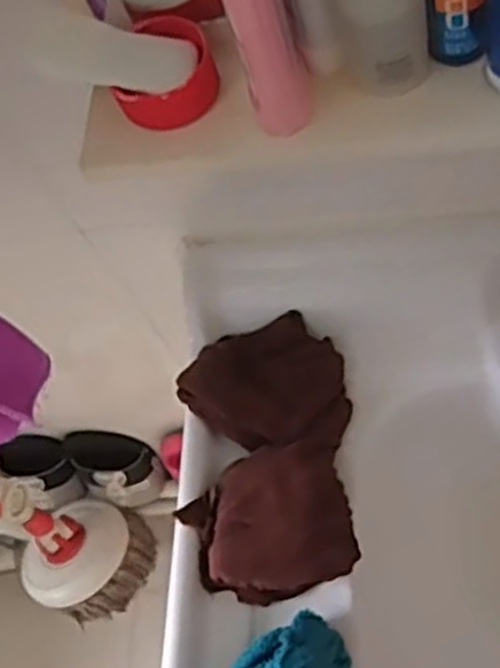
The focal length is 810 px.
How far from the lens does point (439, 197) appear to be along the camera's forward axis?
2.181 ft

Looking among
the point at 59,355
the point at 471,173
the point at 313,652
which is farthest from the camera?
the point at 59,355

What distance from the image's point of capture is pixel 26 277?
3.933ft

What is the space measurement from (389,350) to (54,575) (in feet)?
2.21

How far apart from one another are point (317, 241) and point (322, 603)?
291mm

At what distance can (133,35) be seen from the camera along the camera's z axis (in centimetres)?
48.8

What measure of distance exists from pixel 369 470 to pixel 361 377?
7.9 centimetres

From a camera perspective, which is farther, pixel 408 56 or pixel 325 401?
pixel 325 401

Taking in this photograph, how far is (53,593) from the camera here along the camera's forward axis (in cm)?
114.3

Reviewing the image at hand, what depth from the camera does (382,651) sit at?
1.988 ft

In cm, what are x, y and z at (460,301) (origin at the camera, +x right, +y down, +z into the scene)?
(17.9, -2.8, 67.5)

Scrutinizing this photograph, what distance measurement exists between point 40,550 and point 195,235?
0.62m

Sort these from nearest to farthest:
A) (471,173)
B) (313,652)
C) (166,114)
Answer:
(166,114) → (313,652) → (471,173)

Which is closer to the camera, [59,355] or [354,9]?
[354,9]

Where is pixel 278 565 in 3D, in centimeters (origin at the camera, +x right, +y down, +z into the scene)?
(2.2, 17.3, 60.8)

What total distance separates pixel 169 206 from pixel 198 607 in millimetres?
325

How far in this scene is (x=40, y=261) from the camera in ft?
3.92

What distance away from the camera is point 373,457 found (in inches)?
27.02

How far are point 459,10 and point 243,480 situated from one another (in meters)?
0.37

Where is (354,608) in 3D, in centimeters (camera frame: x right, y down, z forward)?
(8.2, 21.2, 62.0)

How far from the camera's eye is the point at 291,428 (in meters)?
0.65

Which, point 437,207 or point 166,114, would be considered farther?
point 437,207

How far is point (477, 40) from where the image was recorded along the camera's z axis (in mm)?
438
